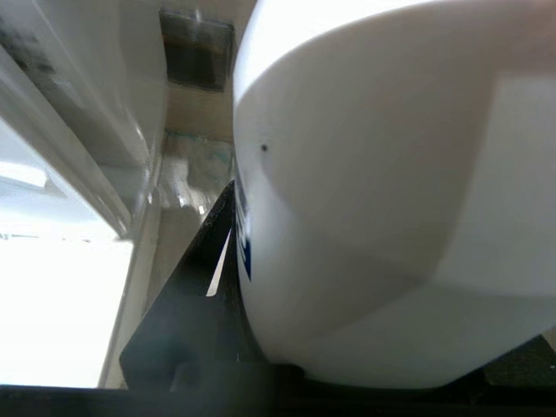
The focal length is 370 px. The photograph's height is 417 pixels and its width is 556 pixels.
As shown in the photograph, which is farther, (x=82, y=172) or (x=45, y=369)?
(x=45, y=369)

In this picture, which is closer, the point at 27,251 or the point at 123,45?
the point at 123,45

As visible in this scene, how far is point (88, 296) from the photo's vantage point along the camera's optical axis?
427mm

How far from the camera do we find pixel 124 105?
33.5cm

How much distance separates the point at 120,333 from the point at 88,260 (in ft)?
0.302

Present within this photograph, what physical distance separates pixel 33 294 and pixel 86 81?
280mm

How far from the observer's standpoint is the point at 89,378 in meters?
0.411

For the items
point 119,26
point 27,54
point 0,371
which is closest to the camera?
point 27,54

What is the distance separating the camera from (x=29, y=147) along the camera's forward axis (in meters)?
0.246

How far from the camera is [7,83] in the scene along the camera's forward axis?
0.683ft

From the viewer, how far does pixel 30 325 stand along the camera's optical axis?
0.413 metres

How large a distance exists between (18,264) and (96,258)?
8.1 cm

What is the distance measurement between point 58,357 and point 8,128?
0.290 meters

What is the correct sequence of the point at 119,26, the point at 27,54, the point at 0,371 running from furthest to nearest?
the point at 0,371
the point at 119,26
the point at 27,54

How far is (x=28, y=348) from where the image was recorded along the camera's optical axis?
40.8cm

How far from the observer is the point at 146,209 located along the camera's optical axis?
473mm

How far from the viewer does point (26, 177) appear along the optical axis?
28.7cm

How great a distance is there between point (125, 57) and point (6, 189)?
0.147m

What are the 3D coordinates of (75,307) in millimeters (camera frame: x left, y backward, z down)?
(229, -423, 112)

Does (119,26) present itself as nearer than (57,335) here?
Yes

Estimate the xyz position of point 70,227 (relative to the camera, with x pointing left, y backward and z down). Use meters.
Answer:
(0.219, -0.396, 0.020)

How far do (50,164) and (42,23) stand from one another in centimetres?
9.9

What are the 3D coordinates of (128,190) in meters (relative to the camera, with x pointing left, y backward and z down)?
(0.178, -0.448, -0.021)
